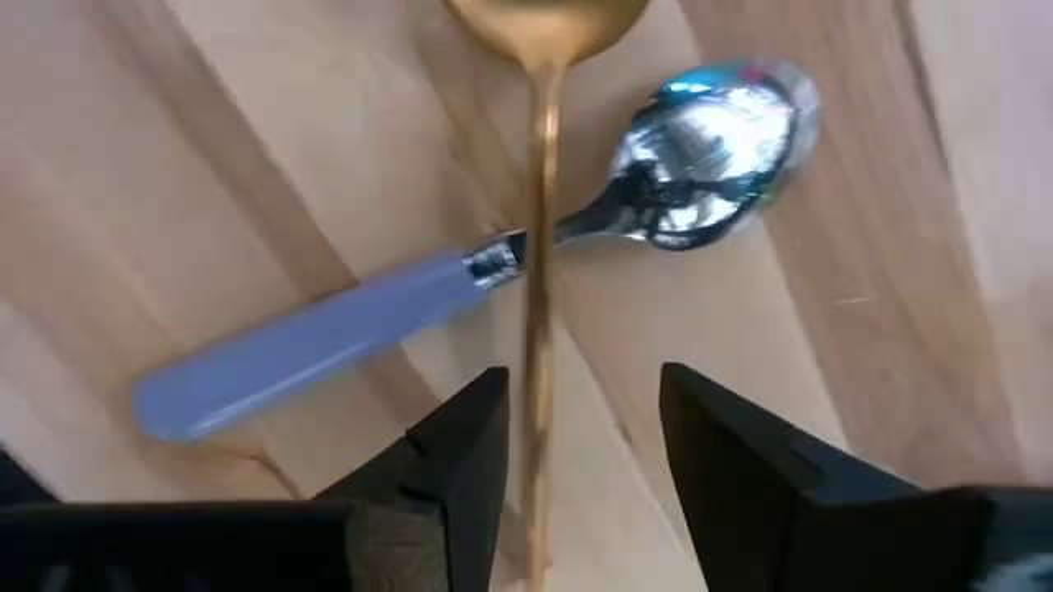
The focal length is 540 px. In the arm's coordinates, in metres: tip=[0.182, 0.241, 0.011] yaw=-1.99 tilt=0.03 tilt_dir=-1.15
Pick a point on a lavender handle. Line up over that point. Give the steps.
Lavender handle: pixel (315, 347)
Going straight down, the gripper lands at: (579, 353)
Error right in the image: about -0.058 m
Error up in the image: about 0.005 m
Image right, in the arm's axes = (cos(yaw), sin(yaw)) = (cos(-1.99), sin(-1.99)) = (-0.407, -0.913)
Image up, in the arm's axes = (-sin(yaw), cos(yaw)) = (0.913, -0.407)
Move = error right * image right + error up * image up = -0.058 * (-0.407, -0.913) + 0.005 * (0.913, -0.407) = (0.028, 0.051) m
Target = tip + move = (0.182, 0.241) + (0.028, 0.051) = (0.210, 0.292) m
Distance to move = sqrt(0.028^2 + 0.051^2) = 0.058 m
Lined up to begin with (within 0.02 m)? 0.058 >= 0.02, so no
